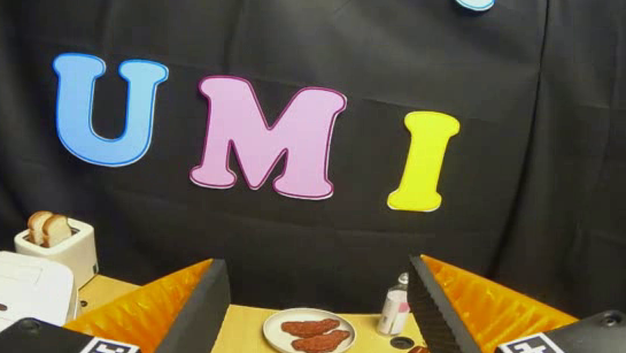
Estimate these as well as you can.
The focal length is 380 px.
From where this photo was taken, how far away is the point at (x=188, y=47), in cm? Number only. 80.3
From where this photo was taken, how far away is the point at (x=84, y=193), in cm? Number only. 85.2
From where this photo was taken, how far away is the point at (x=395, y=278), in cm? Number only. 99.9
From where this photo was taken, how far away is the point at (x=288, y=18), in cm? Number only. 81.0
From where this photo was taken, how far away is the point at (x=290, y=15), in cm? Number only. 80.8
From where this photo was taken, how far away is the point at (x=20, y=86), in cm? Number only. 70.9
